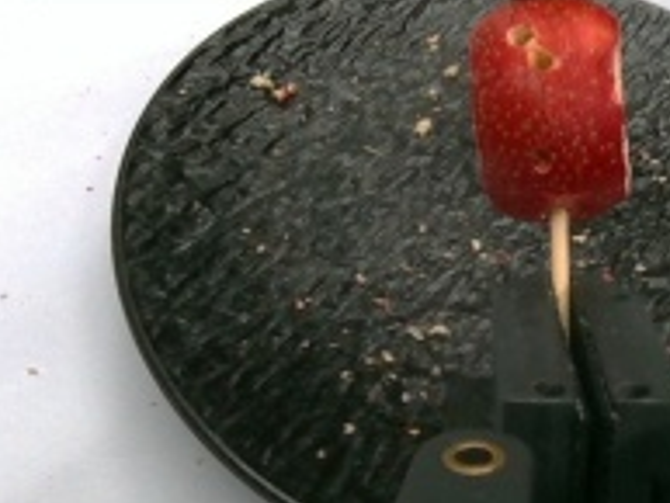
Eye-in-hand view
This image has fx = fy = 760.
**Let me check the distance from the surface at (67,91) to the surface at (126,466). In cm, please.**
Around 12.5 centimetres.

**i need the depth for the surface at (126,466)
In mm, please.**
Around 173 millimetres.

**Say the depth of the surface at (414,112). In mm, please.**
Around 230 millimetres.

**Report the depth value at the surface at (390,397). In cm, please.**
Around 16.8 centimetres.

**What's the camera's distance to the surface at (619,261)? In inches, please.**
Around 7.8 inches.

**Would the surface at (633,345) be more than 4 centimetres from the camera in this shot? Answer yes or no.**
Yes.

